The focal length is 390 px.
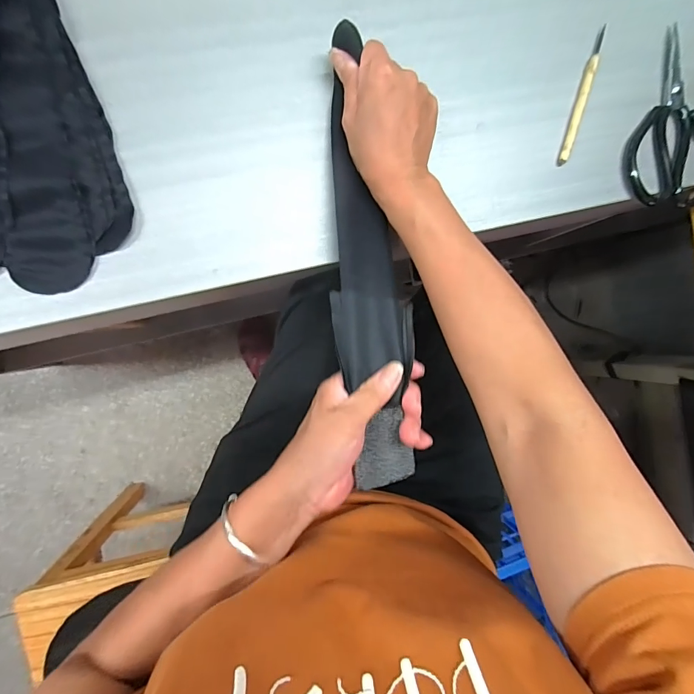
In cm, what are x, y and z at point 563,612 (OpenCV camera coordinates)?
(11.8, 14.4, 21.2)

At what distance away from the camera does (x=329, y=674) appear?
0.216m

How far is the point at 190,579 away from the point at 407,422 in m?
0.198

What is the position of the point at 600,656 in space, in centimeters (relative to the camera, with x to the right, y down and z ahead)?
(12.1, 14.8, 18.7)

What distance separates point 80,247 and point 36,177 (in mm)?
59

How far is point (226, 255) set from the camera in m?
0.354

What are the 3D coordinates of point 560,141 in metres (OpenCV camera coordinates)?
(0.216, -0.209, 0.397)

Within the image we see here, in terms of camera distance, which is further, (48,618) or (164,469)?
(164,469)

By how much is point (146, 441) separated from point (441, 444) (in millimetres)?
915

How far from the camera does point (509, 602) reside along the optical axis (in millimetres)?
255

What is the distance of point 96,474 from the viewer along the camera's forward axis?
998 millimetres

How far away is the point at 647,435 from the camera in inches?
38.99

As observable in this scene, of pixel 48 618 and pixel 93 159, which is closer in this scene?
pixel 93 159

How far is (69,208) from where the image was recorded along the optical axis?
31.9 centimetres

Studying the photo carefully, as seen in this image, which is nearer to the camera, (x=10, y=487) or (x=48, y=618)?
(x=48, y=618)

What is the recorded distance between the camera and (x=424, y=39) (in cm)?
37.3

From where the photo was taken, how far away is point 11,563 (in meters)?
0.955

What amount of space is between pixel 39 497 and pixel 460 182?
1145 mm

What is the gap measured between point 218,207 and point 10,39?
0.187 metres

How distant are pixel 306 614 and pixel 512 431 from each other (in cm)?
18.0

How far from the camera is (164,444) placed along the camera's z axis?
3.635 ft

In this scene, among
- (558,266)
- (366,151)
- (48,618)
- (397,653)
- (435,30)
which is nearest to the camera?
(397,653)

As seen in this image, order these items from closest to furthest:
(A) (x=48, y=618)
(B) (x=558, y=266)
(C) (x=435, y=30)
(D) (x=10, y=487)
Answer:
1. (C) (x=435, y=30)
2. (A) (x=48, y=618)
3. (D) (x=10, y=487)
4. (B) (x=558, y=266)
